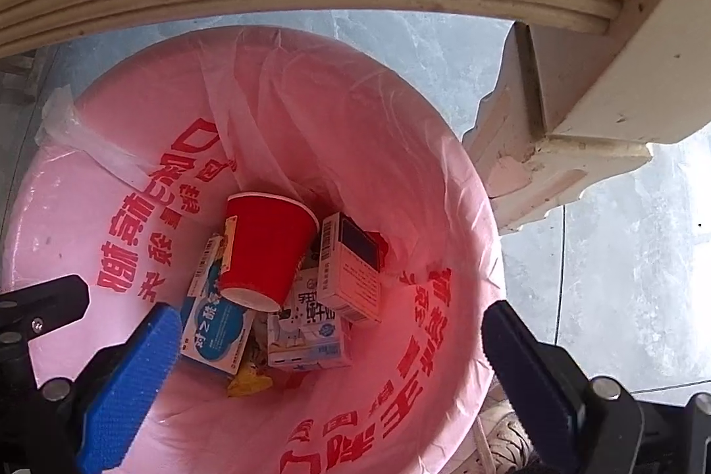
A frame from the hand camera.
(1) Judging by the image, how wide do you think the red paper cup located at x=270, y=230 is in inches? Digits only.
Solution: 2.5
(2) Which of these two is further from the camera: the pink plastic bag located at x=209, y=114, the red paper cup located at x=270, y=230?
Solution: red paper cup
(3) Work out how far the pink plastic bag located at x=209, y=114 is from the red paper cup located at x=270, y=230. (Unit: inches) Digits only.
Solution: 4.7
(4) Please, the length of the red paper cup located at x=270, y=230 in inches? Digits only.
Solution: 3.8
